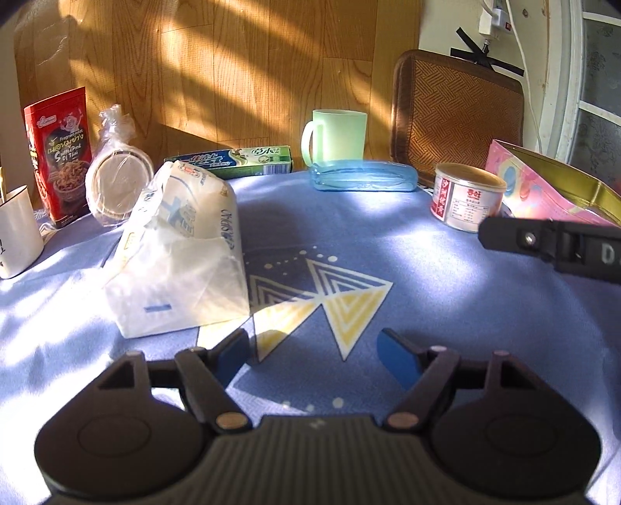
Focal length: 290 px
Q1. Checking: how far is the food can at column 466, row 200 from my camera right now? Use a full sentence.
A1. The food can at column 466, row 200 is at a depth of 0.265 meters.

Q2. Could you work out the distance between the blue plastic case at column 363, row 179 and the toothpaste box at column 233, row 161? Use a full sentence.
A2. Between the blue plastic case at column 363, row 179 and the toothpaste box at column 233, row 161, the distance is 0.197 meters.

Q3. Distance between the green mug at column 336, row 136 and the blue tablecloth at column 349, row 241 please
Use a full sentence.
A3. A straight line from the green mug at column 336, row 136 to the blue tablecloth at column 349, row 241 would be 0.201 meters long.

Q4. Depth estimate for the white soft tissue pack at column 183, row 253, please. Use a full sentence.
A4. The estimated depth of the white soft tissue pack at column 183, row 253 from the camera is 0.142 meters.

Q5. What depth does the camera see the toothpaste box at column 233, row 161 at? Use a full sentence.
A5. In camera coordinates, the toothpaste box at column 233, row 161 has a depth of 0.403 meters.

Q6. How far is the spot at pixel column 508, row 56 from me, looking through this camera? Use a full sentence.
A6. From the lens, the spot at pixel column 508, row 56 is about 0.414 meters away.

